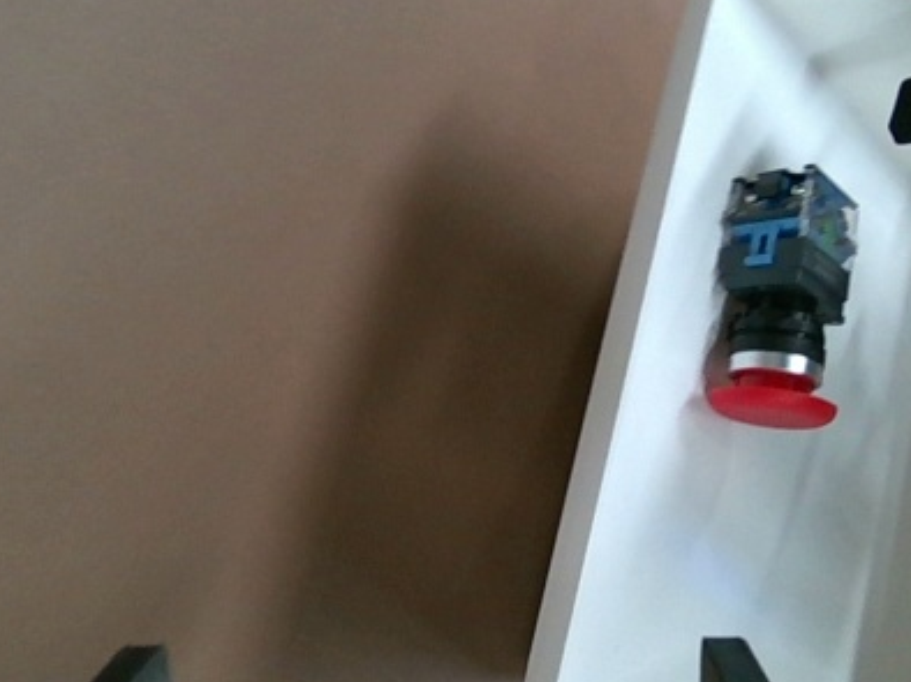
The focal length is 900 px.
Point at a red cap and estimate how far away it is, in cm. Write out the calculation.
Location: (771, 398)
Opposite edges: (708, 399), (828, 399)
Apparent size = 828 - 708 = 120 px
Real size: about 3.9 cm
Depth = focal length * real size / apparent size = 900 * 3.9 / 120 = 29.2 cm
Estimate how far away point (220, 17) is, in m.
0.324
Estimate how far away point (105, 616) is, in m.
0.302
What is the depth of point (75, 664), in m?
0.295
